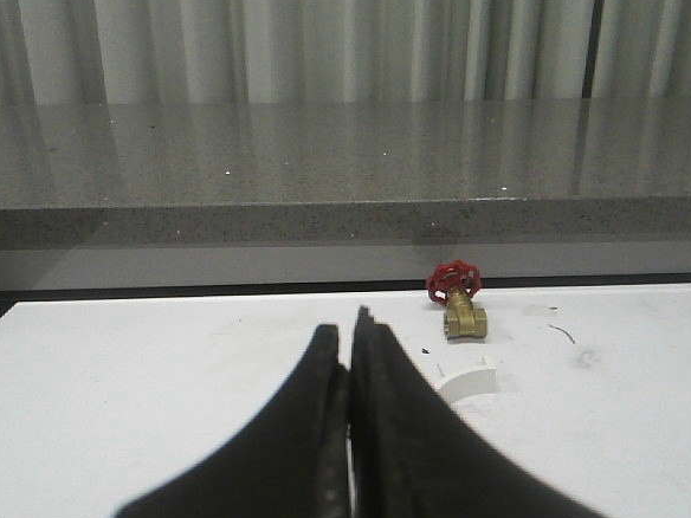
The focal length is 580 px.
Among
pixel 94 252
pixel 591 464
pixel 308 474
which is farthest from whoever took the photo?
pixel 94 252

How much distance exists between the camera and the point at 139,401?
0.433m

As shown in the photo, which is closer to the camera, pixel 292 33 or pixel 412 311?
pixel 412 311

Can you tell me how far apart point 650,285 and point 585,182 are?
0.400 ft

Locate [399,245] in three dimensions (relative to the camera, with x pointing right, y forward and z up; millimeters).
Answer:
(53, 573, 14)

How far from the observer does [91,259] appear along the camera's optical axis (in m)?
0.574

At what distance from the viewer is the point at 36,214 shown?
1.808 ft

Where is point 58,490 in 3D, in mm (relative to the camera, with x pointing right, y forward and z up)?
(-170, 357, -137)

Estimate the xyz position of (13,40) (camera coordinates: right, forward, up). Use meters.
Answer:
(-0.611, 1.071, 0.402)

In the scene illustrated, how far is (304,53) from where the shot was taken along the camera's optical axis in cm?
111.8

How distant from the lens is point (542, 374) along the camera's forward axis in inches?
17.87

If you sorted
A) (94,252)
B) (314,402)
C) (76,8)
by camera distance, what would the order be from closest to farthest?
(314,402)
(94,252)
(76,8)

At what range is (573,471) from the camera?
36.1cm

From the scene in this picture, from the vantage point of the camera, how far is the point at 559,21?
1.080 metres

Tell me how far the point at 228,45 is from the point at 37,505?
3.094 feet

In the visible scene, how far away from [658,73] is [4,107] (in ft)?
4.111

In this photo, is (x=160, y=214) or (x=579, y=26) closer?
(x=160, y=214)

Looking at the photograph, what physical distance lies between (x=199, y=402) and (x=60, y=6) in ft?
3.006

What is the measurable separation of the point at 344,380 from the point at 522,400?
0.343 metres

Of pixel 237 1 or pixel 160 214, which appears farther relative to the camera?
pixel 237 1

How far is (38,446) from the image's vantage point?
39.2 centimetres

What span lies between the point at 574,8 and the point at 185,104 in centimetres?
75.5

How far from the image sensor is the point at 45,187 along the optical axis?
61.0 centimetres
